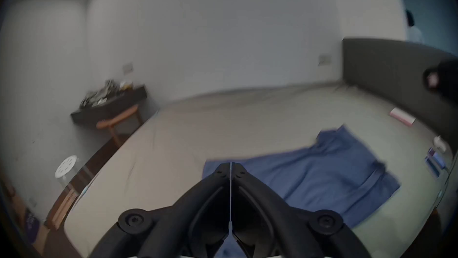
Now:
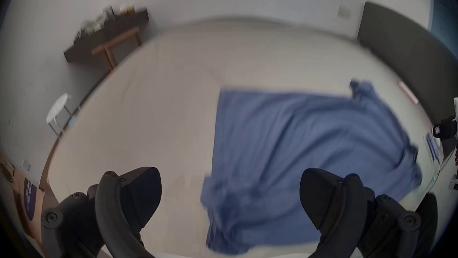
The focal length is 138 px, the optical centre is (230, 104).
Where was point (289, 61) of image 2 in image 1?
[267, 143]
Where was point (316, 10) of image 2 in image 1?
[298, 67]
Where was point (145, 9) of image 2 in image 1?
[142, 86]
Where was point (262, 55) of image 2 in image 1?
[243, 141]
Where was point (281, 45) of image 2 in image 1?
[263, 123]
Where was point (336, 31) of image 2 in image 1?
[322, 79]
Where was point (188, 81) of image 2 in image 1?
[178, 176]
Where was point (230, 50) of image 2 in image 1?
[215, 139]
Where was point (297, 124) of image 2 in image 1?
hidden
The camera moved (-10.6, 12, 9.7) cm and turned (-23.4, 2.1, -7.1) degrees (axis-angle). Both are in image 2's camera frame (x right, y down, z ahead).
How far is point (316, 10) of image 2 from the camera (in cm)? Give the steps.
Match in image 1: (298, 67)
Lens distortion: too large to triangulate
Depth by eye ~ 95.5 cm
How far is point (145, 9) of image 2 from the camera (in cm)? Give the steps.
Match in image 1: (142, 86)
Lens distortion: too large to triangulate
Depth by eye ~ 100.7 cm
